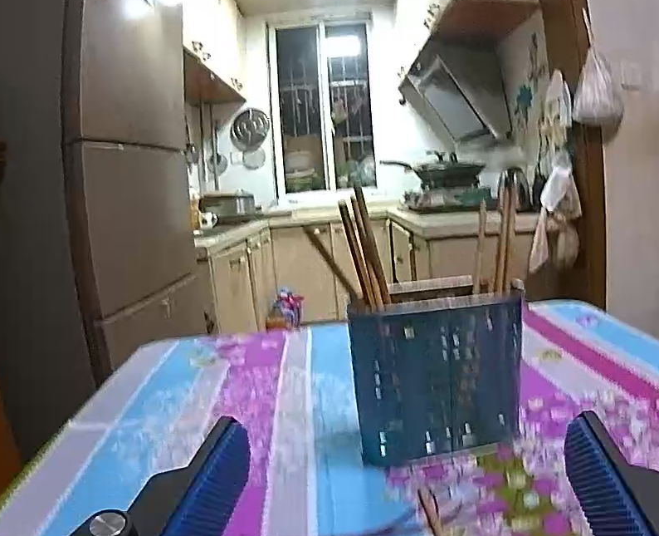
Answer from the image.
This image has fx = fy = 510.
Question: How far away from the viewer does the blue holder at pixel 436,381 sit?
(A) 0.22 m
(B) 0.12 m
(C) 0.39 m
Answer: (C)

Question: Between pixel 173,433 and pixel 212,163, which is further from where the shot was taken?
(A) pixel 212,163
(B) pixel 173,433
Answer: (A)

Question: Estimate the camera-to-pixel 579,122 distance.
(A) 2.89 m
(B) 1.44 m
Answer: (B)

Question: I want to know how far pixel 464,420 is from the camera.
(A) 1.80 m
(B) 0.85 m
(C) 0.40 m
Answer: (C)

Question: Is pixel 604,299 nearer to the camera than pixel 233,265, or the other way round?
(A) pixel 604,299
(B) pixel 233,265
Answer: (A)

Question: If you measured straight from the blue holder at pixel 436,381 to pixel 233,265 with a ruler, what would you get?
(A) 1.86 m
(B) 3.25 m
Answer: (A)

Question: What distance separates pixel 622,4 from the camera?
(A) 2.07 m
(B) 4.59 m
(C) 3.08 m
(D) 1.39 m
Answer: (D)

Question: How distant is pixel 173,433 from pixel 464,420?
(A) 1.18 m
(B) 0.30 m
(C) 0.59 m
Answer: (B)

